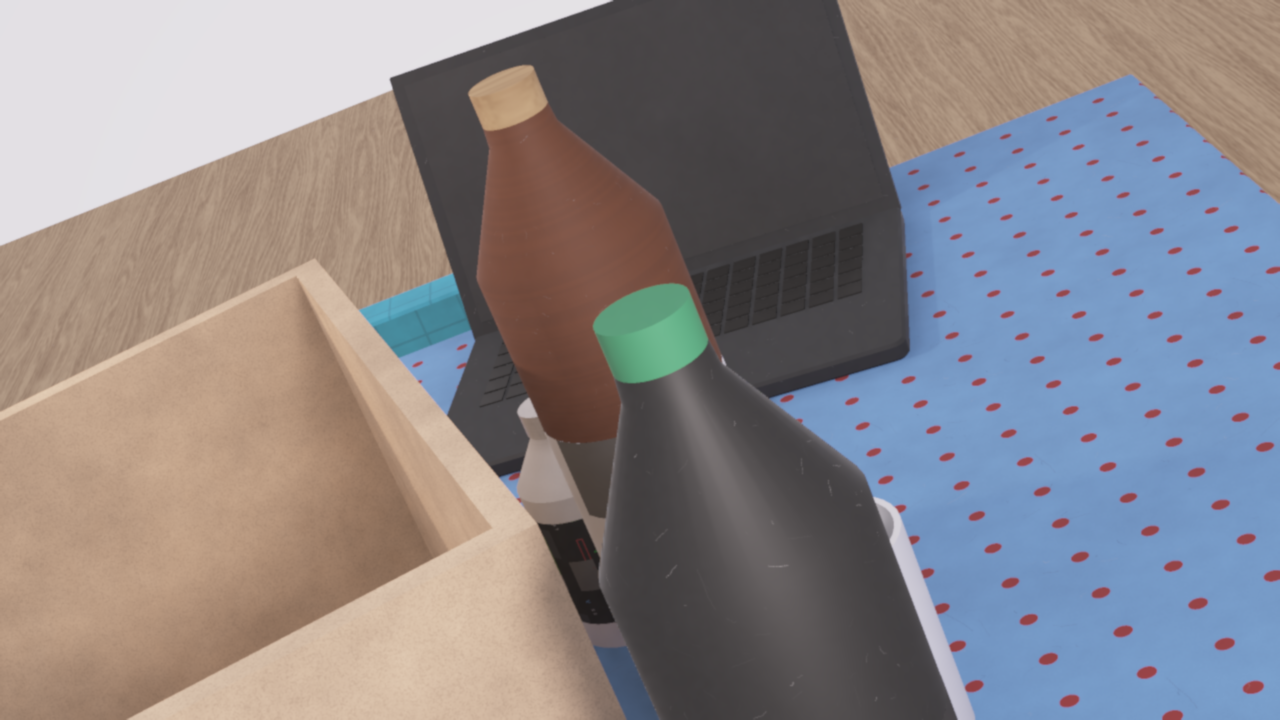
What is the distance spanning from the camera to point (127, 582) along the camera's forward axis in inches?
42.78

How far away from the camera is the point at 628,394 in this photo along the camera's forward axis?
613 millimetres

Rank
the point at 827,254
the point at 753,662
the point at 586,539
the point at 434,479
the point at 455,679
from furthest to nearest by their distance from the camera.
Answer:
the point at 827,254, the point at 586,539, the point at 434,479, the point at 455,679, the point at 753,662

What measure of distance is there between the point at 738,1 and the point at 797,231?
0.161 meters

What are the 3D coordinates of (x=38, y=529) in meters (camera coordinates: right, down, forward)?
(-0.304, 0.086, 1.063)

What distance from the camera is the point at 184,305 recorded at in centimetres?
433.6

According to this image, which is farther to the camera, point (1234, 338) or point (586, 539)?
point (1234, 338)

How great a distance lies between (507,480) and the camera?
129.7 centimetres

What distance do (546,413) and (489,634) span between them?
21.5cm

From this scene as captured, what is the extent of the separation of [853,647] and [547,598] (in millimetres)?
150

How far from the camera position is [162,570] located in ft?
3.580

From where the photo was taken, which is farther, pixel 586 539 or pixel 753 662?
pixel 586 539

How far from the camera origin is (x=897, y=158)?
3.576 metres

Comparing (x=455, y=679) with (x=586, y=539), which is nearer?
(x=455, y=679)

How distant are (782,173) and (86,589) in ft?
1.888

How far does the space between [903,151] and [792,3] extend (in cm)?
220.8

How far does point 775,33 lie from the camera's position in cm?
142.2

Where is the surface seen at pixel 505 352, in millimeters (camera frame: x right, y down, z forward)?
(-93, -5, 1448)

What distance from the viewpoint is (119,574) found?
1.084 m

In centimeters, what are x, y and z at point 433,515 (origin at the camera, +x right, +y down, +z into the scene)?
(-9.6, 7.2, 97.9)

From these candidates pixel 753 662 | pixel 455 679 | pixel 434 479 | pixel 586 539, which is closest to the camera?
pixel 753 662

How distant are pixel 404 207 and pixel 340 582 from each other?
3.293 meters

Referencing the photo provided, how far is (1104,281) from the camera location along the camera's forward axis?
1236 millimetres
